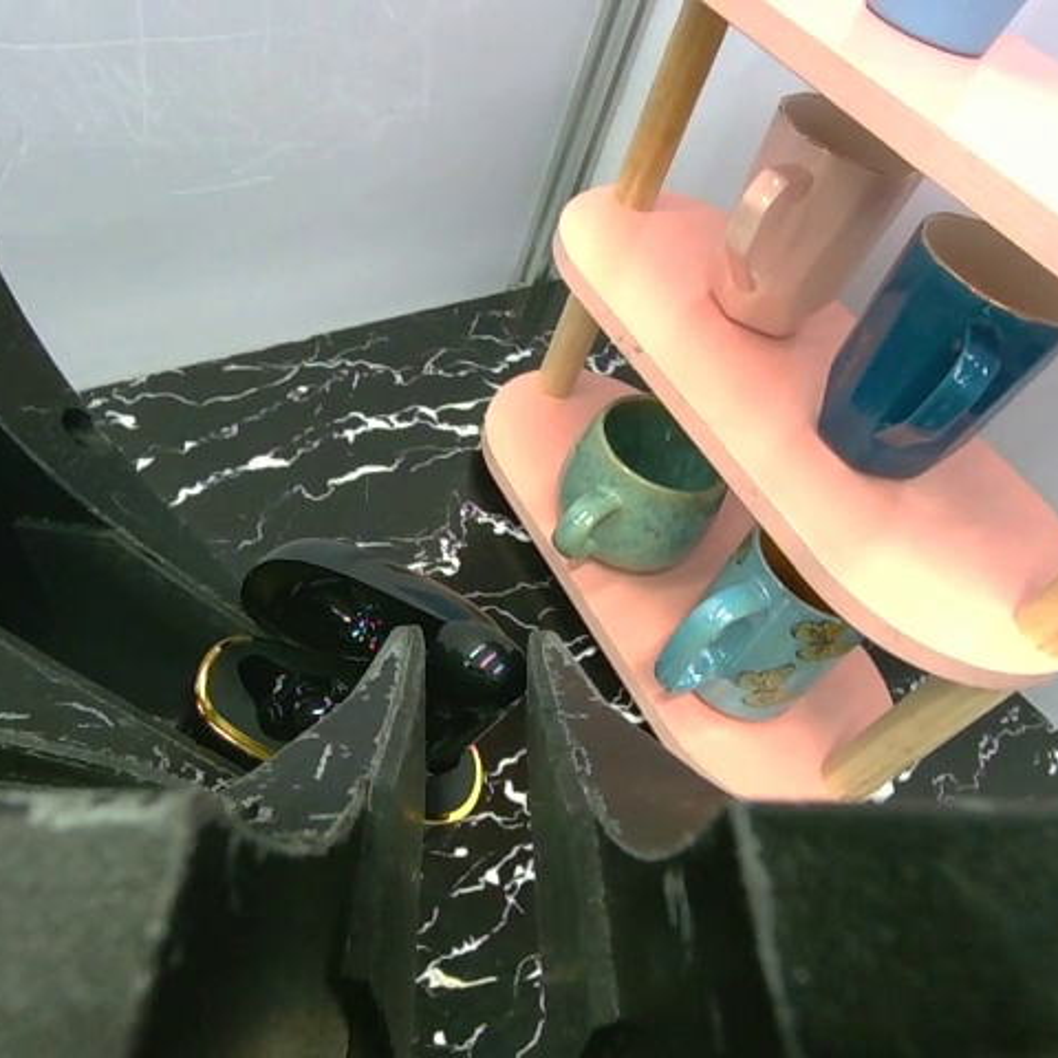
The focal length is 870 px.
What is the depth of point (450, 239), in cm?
78.0
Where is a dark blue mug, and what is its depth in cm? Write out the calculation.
Pixel: (966, 318)
Edges: (868, 307), (1000, 407)
Size in the image = √((1000 − 868)² + (407 − 307)²) = 166 px
Real size ≈ 7.4 cm
Depth = focal length × real size ÷ size in the image = 870 × 7.4 ÷ 166 = 38.8 cm
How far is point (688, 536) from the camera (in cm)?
55.0
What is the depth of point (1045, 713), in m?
0.645
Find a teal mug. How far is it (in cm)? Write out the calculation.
Pixel: (642, 494)
Edges: (575, 448), (692, 548)
Size in the image = √((692 − 575)² + (548 − 448)²) = 154 px
Real size ≈ 9.9 cm
Depth = focal length × real size ÷ size in the image = 870 × 9.9 ÷ 154 = 55.9 cm
